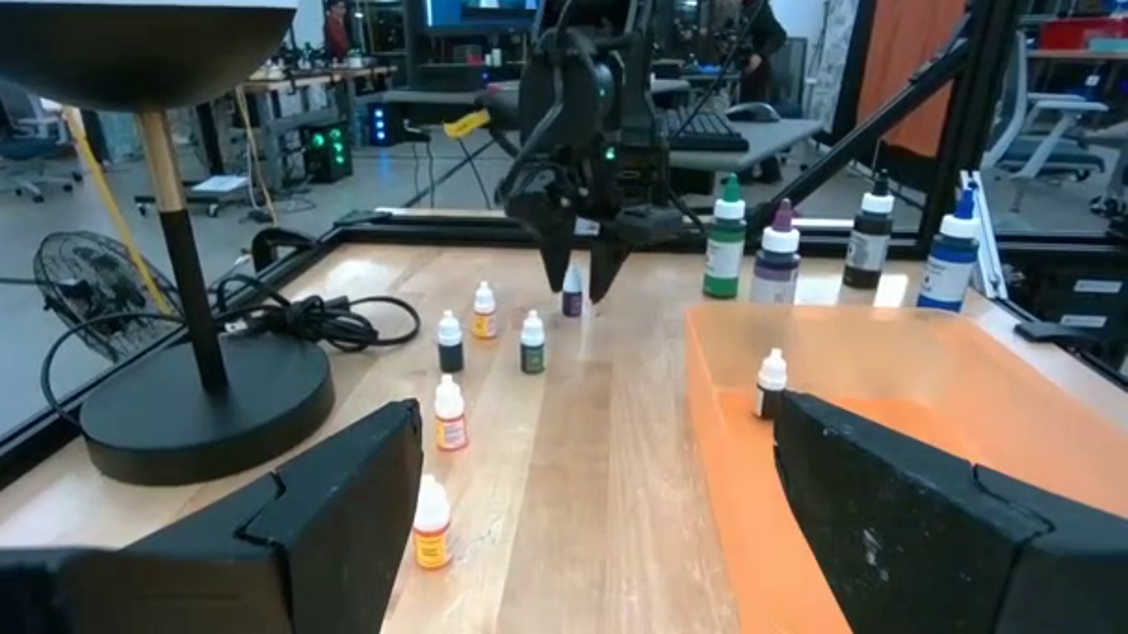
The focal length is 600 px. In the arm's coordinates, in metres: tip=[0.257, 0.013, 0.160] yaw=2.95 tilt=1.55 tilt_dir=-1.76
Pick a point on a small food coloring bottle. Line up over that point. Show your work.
Small food coloring bottle: at (432, 515)
Going straight down, the gripper lands: below the image
Offset right in the image ≈ -0.062 m
Offset up in the image ≈ 0.135 m
Image right, in the arm's axes = (cos(yaw), sin(yaw)) = (cos(2.95), sin(2.95)) = (-0.982, 0.190)
Image up, in the arm's axes = (-sin(yaw), cos(yaw)) = (-0.190, -0.982)
Move = offset right * image right + offset up * image up = -0.062 * (-0.982, 0.190) + 0.135 * (-0.190, -0.982) = (0.035, -0.144) m
Target = tip + move = (0.257, 0.013) + (0.035, -0.144) = (0.292, -0.131) m
Length of the move = sqrt(0.035^2 + (-0.144)^2) = 0.148 m
Lined up already (within 0.02 m)? 0.148 >= 0.02, so no
